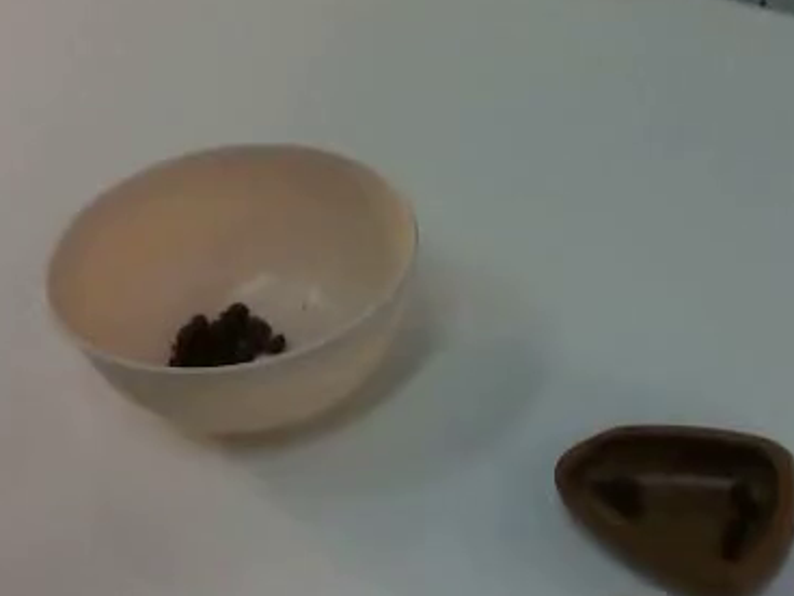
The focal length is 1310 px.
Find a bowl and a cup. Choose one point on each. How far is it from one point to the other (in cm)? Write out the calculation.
Bowl: pixel (234, 283), depth ≈ 60.3 cm
Cup: pixel (682, 512), depth ≈ 51.5 cm
Offset across the image ≈ 22.0 cm
Depth offset = 60.3 − 51.5 = 8.8 cm
Distance = √(offset across the image² + depth offset²) = √(22.0² + 8.8²) = 23.7 cm
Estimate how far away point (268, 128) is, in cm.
72.1
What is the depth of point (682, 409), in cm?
56.1
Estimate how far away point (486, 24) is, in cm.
79.9
